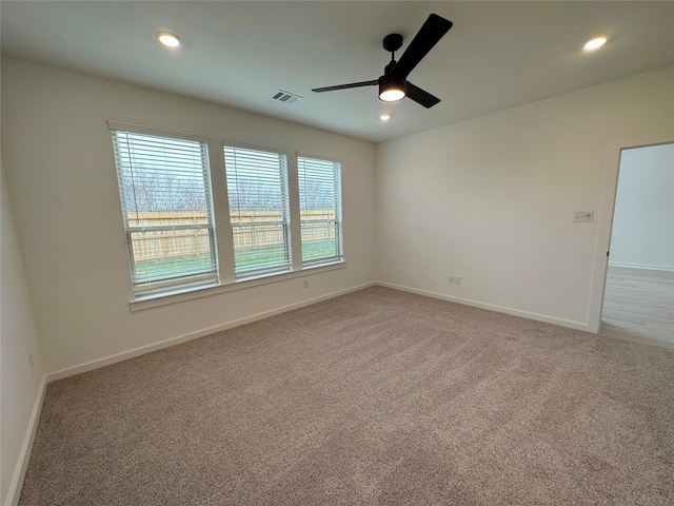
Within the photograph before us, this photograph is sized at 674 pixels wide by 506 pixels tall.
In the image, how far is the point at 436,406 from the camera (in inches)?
79.0

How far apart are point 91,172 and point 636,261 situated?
9.37 meters

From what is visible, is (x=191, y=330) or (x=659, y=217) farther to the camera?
(x=659, y=217)

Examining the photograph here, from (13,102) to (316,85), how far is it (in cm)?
247

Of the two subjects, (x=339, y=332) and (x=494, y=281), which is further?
(x=494, y=281)

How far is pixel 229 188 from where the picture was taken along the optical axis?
3.36 metres

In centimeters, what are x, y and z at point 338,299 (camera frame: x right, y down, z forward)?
(3, 79, 456)

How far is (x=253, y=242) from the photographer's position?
3.68 meters

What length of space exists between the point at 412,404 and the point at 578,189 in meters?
3.04

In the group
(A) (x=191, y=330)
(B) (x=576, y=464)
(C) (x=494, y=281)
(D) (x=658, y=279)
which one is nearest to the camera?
(B) (x=576, y=464)

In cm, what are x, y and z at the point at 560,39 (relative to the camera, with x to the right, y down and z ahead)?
(168, -160, 204)

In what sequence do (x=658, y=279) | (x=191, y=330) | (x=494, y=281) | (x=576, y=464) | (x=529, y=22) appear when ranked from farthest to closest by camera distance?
(x=658, y=279) > (x=494, y=281) > (x=191, y=330) > (x=529, y=22) > (x=576, y=464)

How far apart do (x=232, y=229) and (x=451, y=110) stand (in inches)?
124

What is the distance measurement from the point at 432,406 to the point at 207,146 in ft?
11.2

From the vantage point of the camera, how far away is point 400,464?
5.06 feet

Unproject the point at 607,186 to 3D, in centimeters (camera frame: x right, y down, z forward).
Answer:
(287, -71, 289)

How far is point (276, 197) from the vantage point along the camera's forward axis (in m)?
3.85

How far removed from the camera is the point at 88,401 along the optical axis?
2146 mm

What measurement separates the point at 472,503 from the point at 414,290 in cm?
362

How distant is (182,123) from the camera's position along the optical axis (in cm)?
295

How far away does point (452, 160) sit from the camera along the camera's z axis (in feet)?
13.4

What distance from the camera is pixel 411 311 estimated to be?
3.94 metres

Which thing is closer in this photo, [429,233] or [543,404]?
[543,404]
